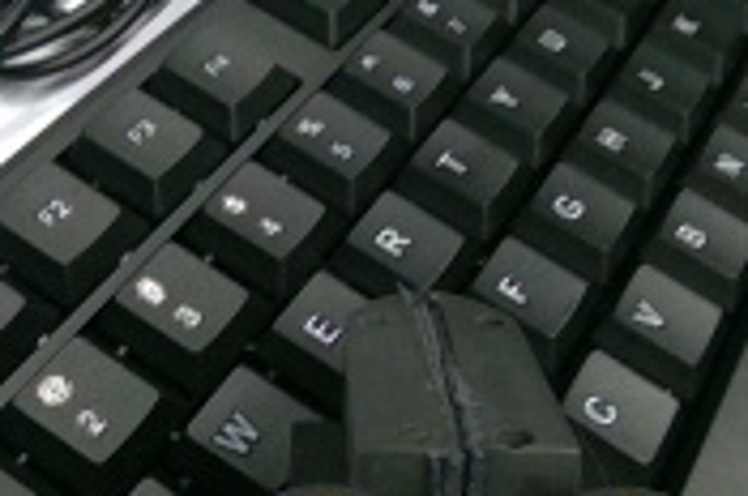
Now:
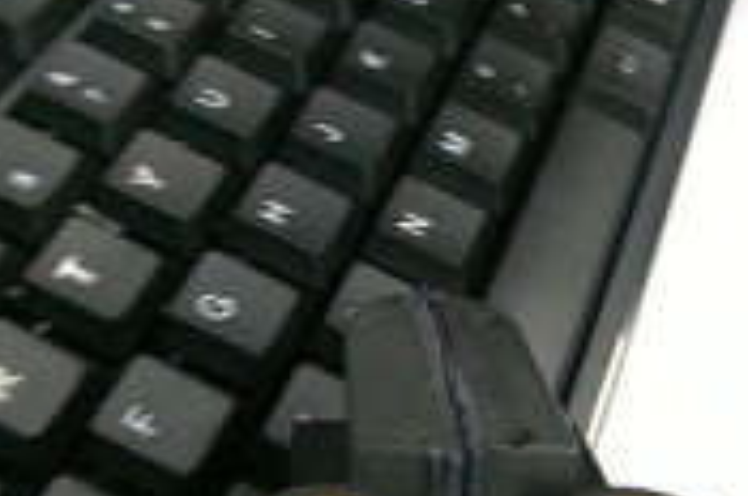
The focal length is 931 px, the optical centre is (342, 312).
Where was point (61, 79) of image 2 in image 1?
[428, 8]
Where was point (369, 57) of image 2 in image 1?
[683, 22]
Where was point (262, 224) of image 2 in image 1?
[603, 147]
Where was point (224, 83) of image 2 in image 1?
[562, 28]
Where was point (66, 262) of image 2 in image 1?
[443, 155]
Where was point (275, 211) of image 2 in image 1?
[612, 138]
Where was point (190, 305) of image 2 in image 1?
[547, 203]
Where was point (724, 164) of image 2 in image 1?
out of view
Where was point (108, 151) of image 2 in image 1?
[463, 74]
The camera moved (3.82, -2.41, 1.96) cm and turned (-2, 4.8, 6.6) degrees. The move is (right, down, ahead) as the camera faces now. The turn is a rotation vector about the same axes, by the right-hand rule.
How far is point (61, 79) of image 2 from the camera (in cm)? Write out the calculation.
In image 1: (428, 8)
Lens distortion: small
With the camera's turn undone = (428, 8) rotated by (2, -4.8, -6.6) degrees = (313, -31)
Shift in x = 313 - 61 = 252 px
Pixels from centre = 313 - 342 = -29 px
Depth = (focal length · move right - pixels from centre · move ahead) / shift = (931 · 3.82 - (-29) · 1.96) / 252 = (3556.42 - (-56.84)) / 252 = 3613.26 / 252 = 14.3 cm
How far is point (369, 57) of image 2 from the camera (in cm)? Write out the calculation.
In image 1: (683, 22)
Lens distortion: small
With the camera's turn undone = (683, 22) rotated by (2, -4.8, -6.6) degrees = (564, -39)
Shift in x = 564 - 369 = 195 px
Pixels from centre = 564 - 342 = 222 px
Depth = (focal length · move right - pixels from centre · move ahead) / shift = (931 · 3.82 - 222 · 1.96) / 195 = (3556.42 - 435.12) / 195 = 3121.3 / 195 = 16.0 cm
